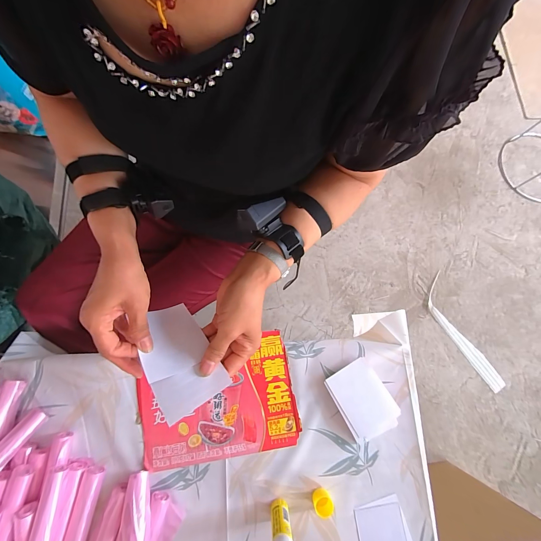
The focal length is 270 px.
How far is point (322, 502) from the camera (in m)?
0.44
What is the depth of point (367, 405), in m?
0.47
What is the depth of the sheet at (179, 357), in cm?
34.0
